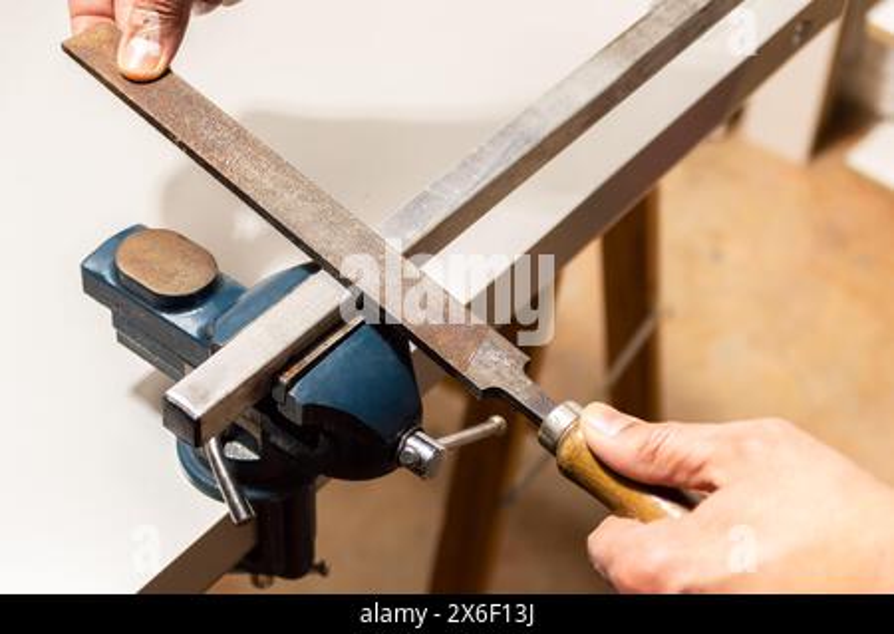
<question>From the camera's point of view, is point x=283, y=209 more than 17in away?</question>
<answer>yes</answer>
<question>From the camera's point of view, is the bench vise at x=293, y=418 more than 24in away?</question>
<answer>yes</answer>
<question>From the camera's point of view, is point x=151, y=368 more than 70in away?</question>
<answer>no</answer>
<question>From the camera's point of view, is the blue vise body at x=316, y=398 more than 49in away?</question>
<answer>no</answer>
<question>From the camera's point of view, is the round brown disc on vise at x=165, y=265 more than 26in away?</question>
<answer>yes</answer>
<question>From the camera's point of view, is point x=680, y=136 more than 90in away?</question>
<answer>no</answer>
